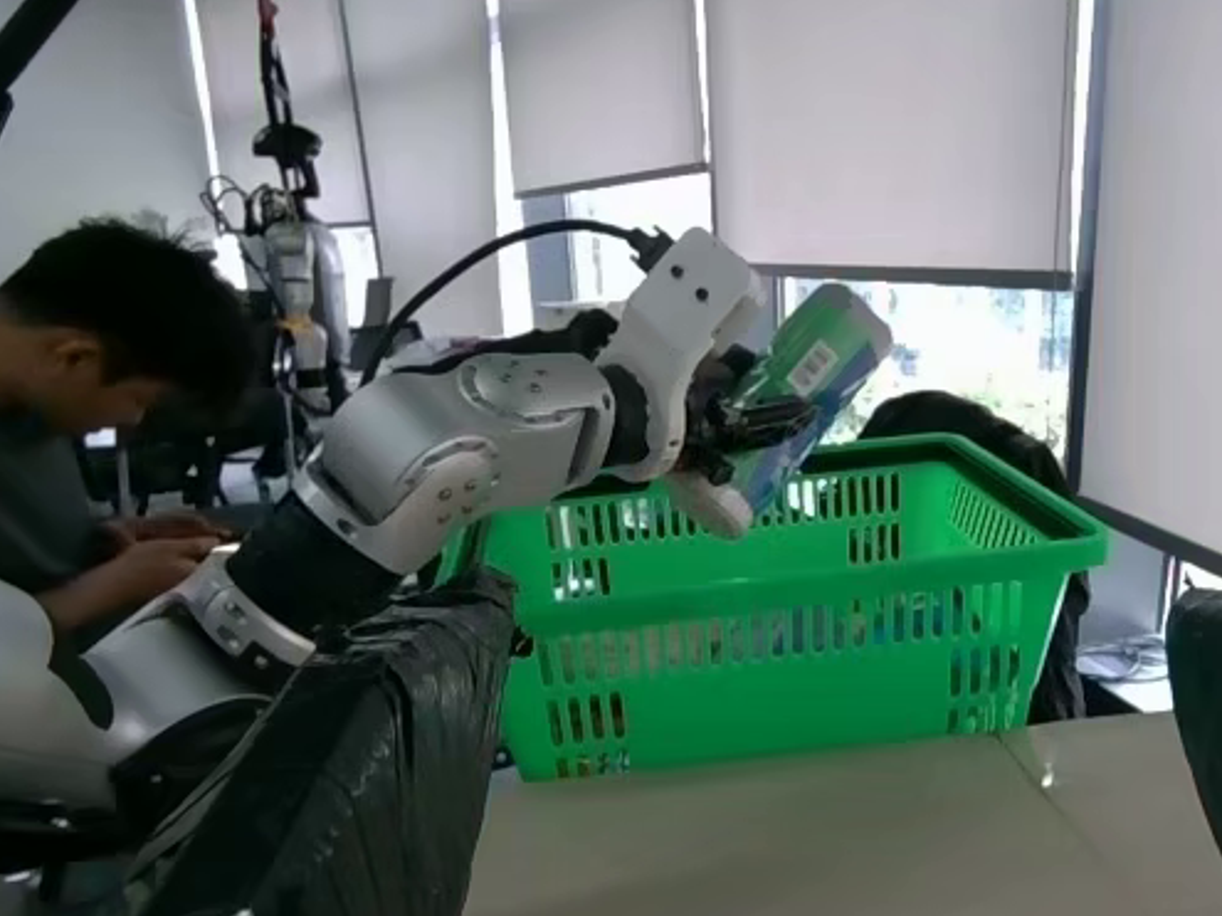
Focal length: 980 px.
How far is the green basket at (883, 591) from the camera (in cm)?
56.0
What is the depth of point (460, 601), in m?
0.091
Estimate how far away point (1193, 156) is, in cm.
89.4
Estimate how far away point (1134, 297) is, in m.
0.957
